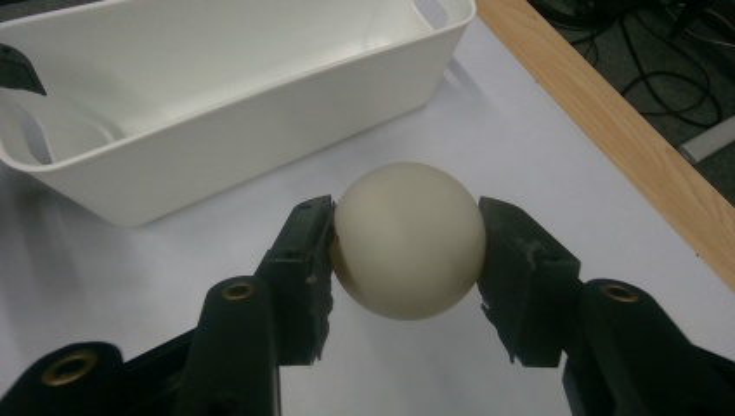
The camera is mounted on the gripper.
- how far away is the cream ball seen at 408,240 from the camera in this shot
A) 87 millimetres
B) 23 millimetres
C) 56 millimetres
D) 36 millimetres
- A
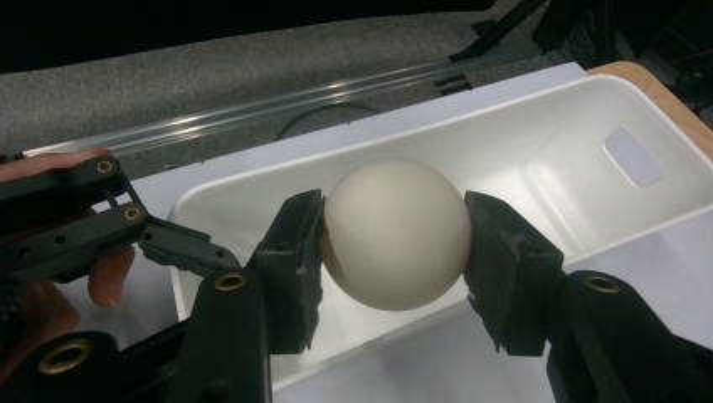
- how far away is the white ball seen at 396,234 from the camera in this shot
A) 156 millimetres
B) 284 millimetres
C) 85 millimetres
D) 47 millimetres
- C
